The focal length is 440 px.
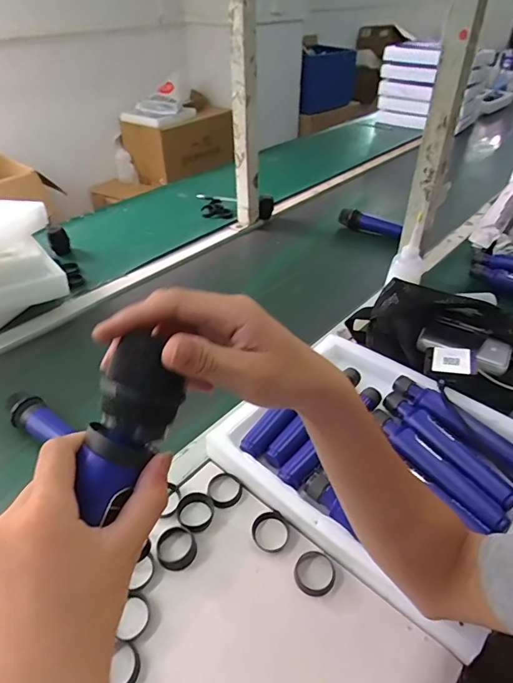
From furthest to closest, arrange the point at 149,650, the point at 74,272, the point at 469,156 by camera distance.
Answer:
the point at 469,156 → the point at 74,272 → the point at 149,650

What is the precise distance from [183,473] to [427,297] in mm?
488

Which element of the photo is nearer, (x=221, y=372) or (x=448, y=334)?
(x=221, y=372)

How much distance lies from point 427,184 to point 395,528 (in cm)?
64.4

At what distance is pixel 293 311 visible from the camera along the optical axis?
1.058 meters

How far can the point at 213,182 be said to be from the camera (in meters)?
1.334

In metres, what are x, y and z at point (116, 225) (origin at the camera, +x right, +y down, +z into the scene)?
(-0.376, -0.312, 1.174)

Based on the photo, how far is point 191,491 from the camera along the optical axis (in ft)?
1.759

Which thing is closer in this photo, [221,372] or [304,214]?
[221,372]

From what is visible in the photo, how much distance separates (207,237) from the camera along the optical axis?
3.522 feet

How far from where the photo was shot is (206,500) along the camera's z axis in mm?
531

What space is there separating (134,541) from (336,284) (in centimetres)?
84.2

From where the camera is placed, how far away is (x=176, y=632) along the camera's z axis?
0.434 meters

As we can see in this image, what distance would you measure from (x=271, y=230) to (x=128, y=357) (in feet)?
3.086

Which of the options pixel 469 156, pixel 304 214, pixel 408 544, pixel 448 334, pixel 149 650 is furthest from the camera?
pixel 469 156

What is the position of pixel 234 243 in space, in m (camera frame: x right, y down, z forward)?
(-0.053, -0.242, 1.079)

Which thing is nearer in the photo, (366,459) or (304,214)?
(366,459)

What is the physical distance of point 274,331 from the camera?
10.91 inches

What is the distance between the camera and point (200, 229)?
1.164 metres

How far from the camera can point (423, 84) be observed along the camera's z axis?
169.9 cm

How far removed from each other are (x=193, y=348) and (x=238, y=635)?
34.1cm

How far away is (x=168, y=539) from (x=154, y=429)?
0.299m

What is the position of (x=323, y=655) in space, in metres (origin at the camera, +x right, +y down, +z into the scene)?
(0.065, 0.303, 0.421)
